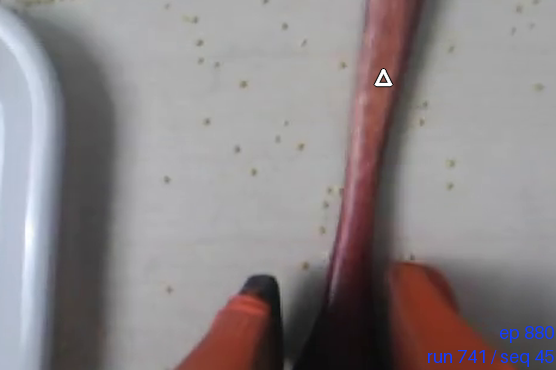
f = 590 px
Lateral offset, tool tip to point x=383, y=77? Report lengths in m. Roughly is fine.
Right: 0.01 m
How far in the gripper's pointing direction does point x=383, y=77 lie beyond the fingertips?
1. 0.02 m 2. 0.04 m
1
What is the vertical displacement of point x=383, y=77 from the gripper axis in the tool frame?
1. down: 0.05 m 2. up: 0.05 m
2
